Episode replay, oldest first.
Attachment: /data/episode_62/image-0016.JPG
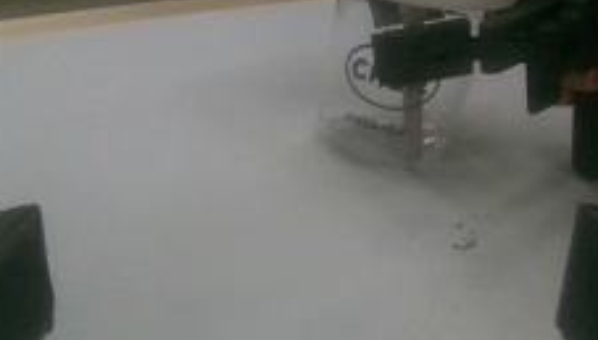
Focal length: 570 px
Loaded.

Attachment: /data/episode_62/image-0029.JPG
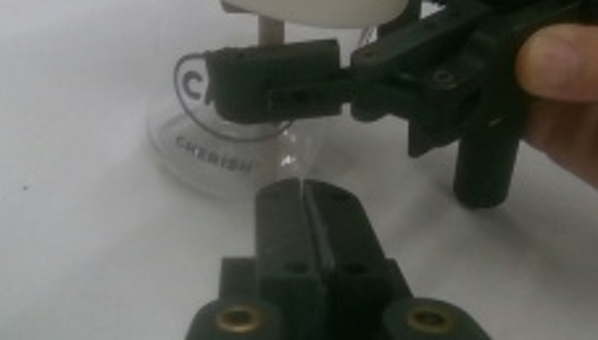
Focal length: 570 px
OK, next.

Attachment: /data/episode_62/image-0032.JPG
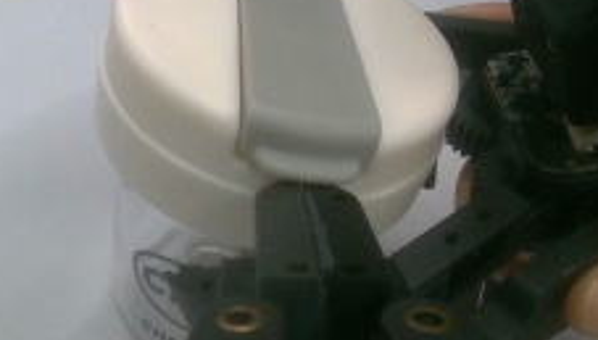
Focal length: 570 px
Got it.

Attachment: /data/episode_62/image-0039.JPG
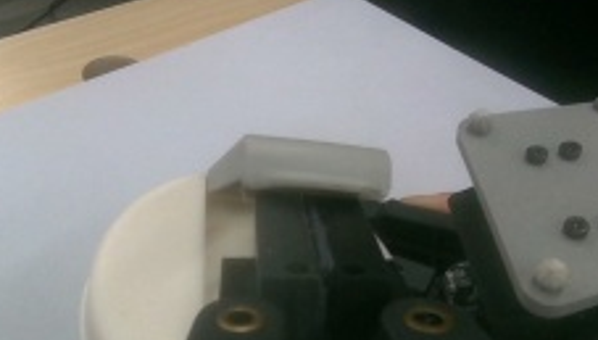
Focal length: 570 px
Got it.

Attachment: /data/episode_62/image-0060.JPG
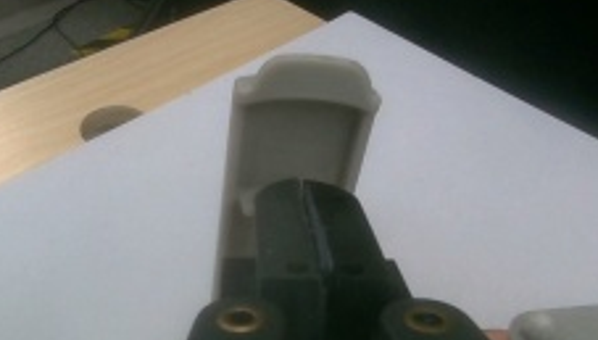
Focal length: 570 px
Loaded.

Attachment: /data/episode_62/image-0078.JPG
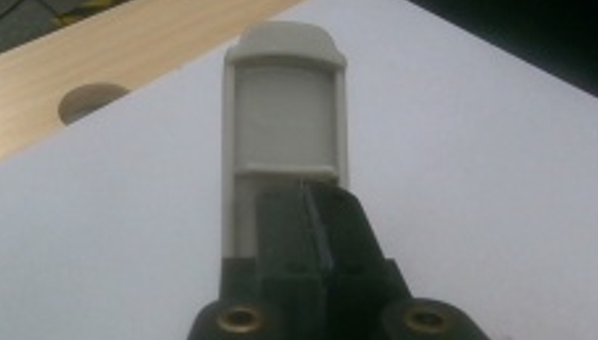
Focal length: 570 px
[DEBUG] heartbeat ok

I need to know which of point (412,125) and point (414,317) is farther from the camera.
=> Point (412,125)
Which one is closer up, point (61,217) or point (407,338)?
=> Point (407,338)
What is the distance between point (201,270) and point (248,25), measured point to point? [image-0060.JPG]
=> Approximately 300 mm
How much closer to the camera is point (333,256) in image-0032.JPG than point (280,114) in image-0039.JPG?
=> 307 mm
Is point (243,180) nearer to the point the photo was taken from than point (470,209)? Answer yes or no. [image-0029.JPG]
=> Yes
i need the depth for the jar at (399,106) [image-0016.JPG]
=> Approximately 267 mm
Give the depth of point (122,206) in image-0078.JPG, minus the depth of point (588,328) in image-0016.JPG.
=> 181 mm
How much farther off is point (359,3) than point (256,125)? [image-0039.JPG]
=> Approximately 177 mm
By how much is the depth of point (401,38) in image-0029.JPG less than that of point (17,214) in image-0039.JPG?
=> 109 mm
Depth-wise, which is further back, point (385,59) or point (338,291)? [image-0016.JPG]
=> Point (385,59)
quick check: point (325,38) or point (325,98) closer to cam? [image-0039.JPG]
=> Point (325,98)
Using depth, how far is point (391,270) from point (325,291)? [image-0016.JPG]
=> Approximately 31 mm
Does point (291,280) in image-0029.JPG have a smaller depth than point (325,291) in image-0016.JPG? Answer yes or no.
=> Yes
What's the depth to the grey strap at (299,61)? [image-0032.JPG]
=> Approximately 114 mm
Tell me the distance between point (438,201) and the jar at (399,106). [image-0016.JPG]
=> Approximately 49 mm
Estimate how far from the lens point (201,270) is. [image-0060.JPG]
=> Approximately 290 mm
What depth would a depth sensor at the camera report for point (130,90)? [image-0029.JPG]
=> Approximately 256 mm
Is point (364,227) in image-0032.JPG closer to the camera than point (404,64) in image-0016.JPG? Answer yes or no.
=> Yes
